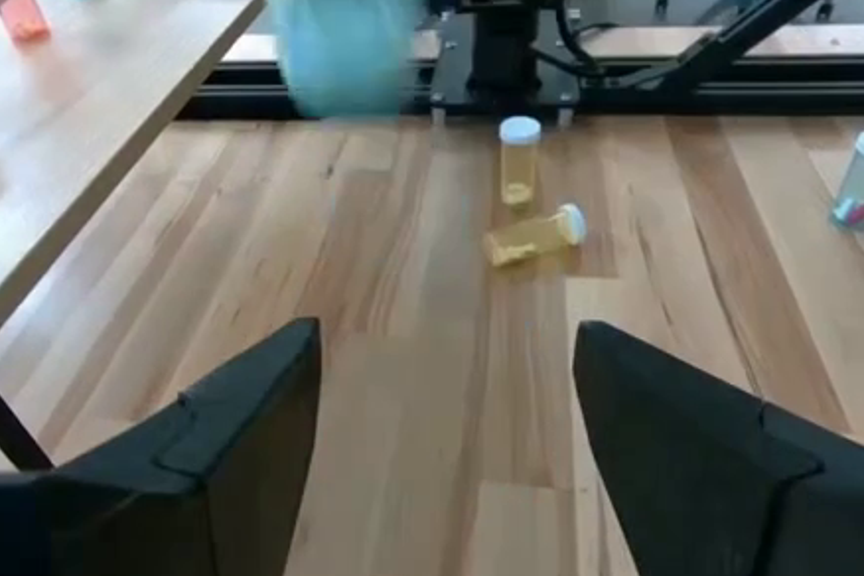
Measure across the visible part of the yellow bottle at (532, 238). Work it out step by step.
Physical span: about 6.6 cm
Edge pixels: (487, 255), (585, 219)
Span in pixels = sqrt((585 - 487)^2 + (255 - 219)^2) = 104 px
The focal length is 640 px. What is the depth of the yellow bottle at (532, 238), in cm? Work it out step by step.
Depth = focal length * physical span / span in pixels = 640 * 6.6 / 104 = 40.6 cm
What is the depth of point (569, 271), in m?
0.397
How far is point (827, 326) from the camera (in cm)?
34.6
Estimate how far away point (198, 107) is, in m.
0.587
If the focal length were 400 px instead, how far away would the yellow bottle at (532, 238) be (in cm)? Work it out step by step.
Depth = focal length * physical span / span in pixels = 400 * 6.6 / 104 = 25.4 cm
